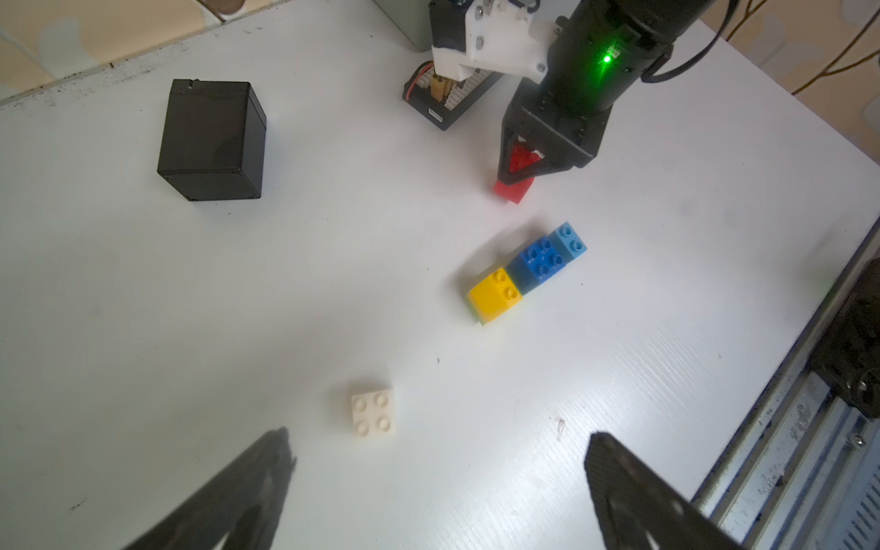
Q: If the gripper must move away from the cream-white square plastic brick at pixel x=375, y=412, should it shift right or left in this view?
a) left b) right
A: b
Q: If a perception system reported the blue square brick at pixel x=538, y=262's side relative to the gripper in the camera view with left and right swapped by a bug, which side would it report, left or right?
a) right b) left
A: b
